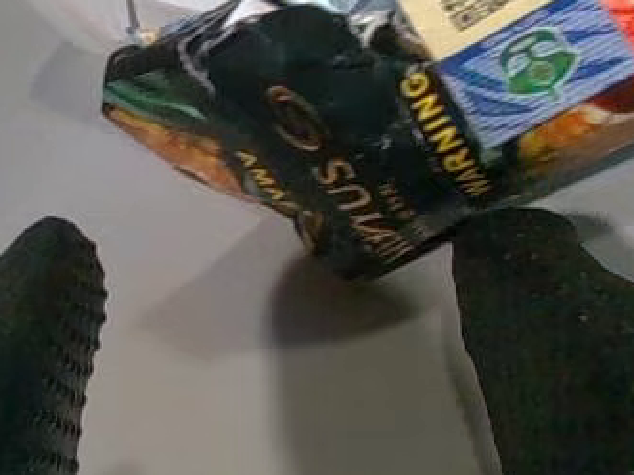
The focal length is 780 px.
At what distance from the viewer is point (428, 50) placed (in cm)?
9.2

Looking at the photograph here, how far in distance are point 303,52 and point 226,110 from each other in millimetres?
12

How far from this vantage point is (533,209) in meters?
0.10

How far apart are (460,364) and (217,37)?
51 millimetres

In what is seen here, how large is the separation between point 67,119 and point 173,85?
0.12 metres

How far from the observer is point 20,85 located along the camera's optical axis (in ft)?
0.80

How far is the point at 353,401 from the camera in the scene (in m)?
0.11

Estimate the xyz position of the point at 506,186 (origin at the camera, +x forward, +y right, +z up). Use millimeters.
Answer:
(97, 23, 6)

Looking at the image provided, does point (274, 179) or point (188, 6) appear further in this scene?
point (188, 6)

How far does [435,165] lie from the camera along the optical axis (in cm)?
9.4

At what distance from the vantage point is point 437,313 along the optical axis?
108 millimetres

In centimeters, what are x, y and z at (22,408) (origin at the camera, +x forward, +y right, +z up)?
(6.9, -2.7, -1.6)

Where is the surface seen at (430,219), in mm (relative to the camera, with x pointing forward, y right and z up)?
(101, 14, 2)

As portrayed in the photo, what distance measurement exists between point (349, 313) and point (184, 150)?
0.112 ft

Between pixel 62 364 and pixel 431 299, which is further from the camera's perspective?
pixel 431 299

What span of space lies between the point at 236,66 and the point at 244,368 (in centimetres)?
5.1

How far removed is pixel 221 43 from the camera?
0.09m

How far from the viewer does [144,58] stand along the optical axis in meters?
0.10

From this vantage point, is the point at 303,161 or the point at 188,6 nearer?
the point at 303,161

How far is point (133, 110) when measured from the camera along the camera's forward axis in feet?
0.35

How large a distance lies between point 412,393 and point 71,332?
0.04 meters
